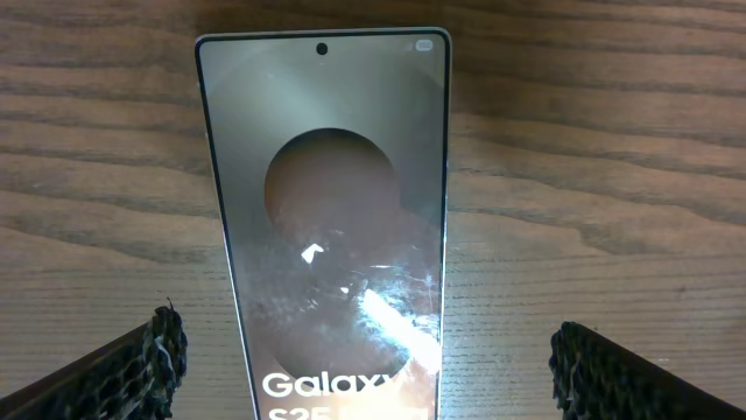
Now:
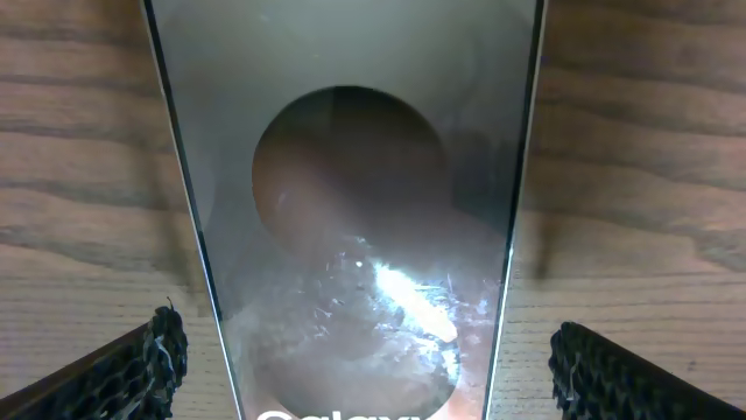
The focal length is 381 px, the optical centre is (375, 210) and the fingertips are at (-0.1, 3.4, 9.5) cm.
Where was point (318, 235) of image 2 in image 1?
[310, 231]
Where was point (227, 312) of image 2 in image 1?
[242, 289]
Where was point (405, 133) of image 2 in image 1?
[367, 158]
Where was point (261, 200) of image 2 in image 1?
[271, 207]
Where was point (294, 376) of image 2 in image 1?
[292, 341]
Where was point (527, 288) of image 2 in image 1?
[464, 270]
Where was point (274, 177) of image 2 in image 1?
[279, 191]
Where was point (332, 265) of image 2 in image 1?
[320, 253]
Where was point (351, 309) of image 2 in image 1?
[334, 286]
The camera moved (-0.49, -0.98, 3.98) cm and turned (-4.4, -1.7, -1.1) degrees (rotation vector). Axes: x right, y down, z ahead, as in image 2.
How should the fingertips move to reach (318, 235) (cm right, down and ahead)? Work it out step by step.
In image 1: (310, 231)
Lens distortion: small
With the camera's turn undone = (310, 231) rotated by (4.4, 1.7, 1.1) degrees = (322, 201)
Shift in y = 201 - 235 = -34 px
Pixels from centre = 201 - 210 = -9 px
Depth = (focal length * move down - pixels from centre * move ahead) / shift = (381 * (-0.98) - (-9) * 3.98) / (-34) = (-373.38 - (-35.82)) / (-34) = -337.56 / (-34) = 9.9 cm
Right of the camera = (x - centre x) * depth / focal length = (318 - 375) * 9.9 / 381 = -1.5 cm
Down from the camera = (y - centre y) * depth / focal length = (235 - 210) * 9.9 / 381 = 0.6 cm
From the fingertips = (right, down, depth) - fingertips = (-1.5, 0.6, 9.9) - (-0.1, 3.4, 9.5) = (-1.4, -2.8, 0.4) cm
Is that point where the fingertips would close? no
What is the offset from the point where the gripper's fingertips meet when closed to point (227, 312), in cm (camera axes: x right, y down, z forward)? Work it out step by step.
In image 1: (242, 289)
Lens distortion: small
With the camera's turn undone = (242, 289) rotated by (4.4, 1.7, 1.1) degrees = (255, 256)
Shift in y = 256 - 312 = -56 px
Pixels from centre = 256 - 210 = 46 px
Depth = (focal length * move down - pixels from centre * move ahead) / shift = (381 * (-0.98) - 46 * 3.98) / (-56) = (-373.38 - 183.08) / (-56) = -556.46 / (-56) = 9.9 cm
Right of the camera = (x - centre x) * depth / focal length = (227 - 375) * 9.9 / 381 = -3.8 cm
Down from the camera = (y - centre y) * depth / focal length = (312 - 210) * 9.9 / 381 = 2.7 cm
From the fingertips = (right, down, depth) - fingertips = (-3.8, 2.7, 9.9) - (-0.1, 3.4, 9.5) = (-3.7, -0.7, 0.4) cm
Is that point where the fingertips would close? maybe
